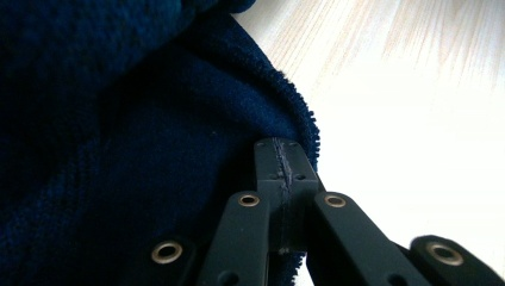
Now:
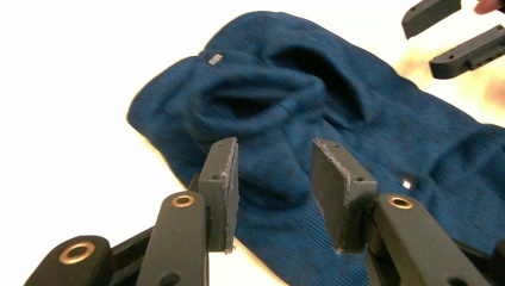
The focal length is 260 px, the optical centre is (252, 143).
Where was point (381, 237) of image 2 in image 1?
on the gripper
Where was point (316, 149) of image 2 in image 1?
moved
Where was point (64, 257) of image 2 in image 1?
on the gripper
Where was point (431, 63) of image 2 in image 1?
moved
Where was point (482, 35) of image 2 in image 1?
moved
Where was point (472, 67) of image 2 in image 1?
moved
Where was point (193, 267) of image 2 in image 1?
on the gripper
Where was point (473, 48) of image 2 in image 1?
moved
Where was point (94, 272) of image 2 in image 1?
on the gripper
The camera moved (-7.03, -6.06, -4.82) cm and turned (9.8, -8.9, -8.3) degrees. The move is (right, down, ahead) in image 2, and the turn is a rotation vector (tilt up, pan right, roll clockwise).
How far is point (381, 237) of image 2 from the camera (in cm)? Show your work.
Match in image 1: it moves with the camera, so can't triangulate
Estimated depth ≈ 6.8 cm
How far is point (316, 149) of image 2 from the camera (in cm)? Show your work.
Match in image 1: it moved, so can't triangulate
Estimated depth ≈ 10.4 cm
